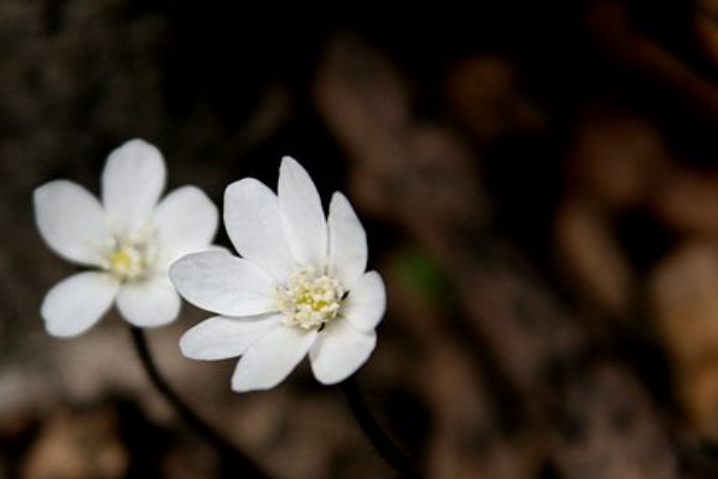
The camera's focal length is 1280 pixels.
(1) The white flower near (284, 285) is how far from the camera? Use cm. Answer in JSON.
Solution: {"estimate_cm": 9.2}
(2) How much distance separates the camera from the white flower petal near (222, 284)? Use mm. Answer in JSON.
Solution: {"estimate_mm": 92}
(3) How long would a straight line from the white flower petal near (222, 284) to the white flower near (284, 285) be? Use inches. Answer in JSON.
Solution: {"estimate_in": 0.2}
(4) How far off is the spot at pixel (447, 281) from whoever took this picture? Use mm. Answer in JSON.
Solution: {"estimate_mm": 143}
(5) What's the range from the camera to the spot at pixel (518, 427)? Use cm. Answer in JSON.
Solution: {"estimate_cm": 13.6}
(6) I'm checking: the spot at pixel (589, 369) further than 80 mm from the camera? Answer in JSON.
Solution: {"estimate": true}
